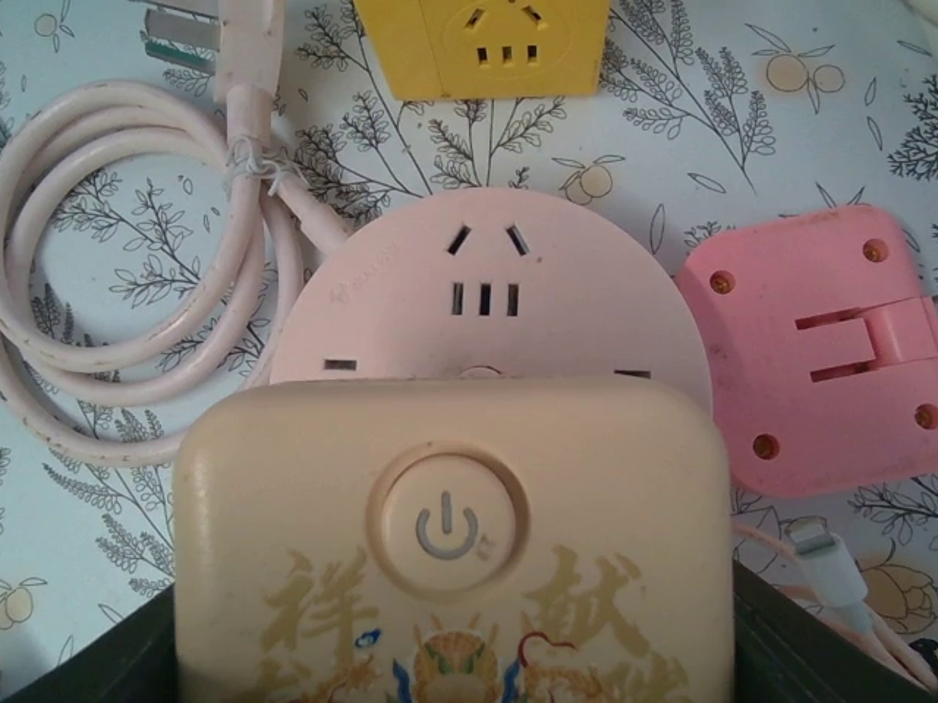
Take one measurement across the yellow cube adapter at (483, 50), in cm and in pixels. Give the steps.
Actual size ≈ 5.7 cm
Opposite edges: (377, 50), (603, 50)
Size in the image = 603 − 377 = 226 px
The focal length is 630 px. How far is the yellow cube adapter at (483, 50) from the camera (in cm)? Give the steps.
Distance = focal length × actual size / size in the image = 630 × 5.7 / 226 = 15.9 cm
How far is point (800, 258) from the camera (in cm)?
14.9
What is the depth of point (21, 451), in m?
0.186
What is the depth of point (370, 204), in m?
0.183
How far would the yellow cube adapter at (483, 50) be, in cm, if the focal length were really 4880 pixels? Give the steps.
Distance = focal length × actual size / size in the image = 4880 × 5.7 / 226 = 123.1 cm
